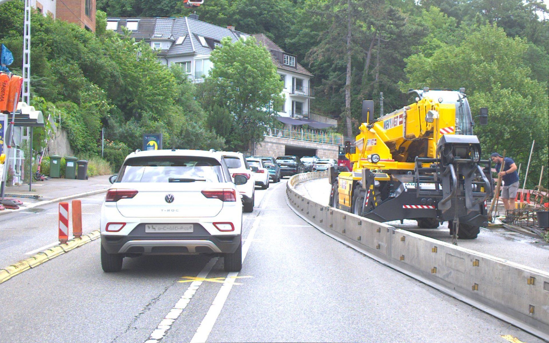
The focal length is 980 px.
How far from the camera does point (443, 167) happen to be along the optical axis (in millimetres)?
19550

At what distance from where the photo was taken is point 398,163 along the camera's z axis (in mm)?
19461

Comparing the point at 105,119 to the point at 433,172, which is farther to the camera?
the point at 105,119

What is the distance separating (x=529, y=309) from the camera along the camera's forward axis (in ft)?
29.0

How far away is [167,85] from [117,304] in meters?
58.5

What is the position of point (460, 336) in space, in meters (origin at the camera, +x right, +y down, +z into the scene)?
(1.61, 1.43, 8.36)

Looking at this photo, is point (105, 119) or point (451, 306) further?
point (105, 119)

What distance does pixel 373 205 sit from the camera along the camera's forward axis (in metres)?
17.8

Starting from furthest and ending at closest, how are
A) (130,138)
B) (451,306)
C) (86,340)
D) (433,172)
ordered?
(130,138) > (433,172) > (451,306) > (86,340)

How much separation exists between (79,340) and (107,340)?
23 centimetres

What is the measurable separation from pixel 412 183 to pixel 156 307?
31.5 feet

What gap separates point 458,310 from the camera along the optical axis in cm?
965

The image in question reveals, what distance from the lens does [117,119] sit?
207 feet

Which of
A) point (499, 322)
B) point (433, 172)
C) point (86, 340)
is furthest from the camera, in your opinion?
point (433, 172)

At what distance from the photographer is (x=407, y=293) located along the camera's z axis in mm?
10869

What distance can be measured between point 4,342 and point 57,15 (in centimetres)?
5701

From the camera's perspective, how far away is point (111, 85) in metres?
63.8

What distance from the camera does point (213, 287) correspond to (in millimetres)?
11049

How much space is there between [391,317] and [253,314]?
1.31 m

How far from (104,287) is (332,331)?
3.67 meters

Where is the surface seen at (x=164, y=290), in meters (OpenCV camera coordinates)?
(-1.19, 1.34, 10.75)

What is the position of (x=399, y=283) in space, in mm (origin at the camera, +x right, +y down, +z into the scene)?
(1529, 1392, 11863)

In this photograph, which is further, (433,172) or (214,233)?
(433,172)
